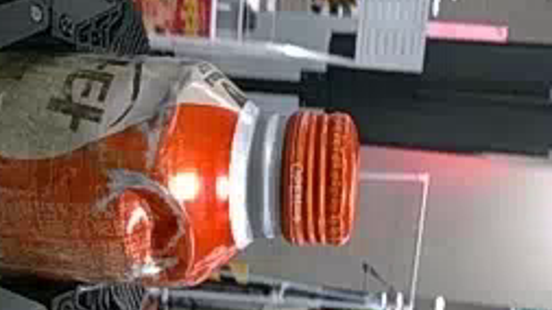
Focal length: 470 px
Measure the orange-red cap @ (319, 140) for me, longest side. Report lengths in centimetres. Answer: 3.7 centimetres.
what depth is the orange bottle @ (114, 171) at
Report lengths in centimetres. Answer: 11.1 centimetres.
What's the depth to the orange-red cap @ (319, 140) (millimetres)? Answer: 127 millimetres.
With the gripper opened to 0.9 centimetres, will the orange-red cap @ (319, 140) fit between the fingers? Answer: No.
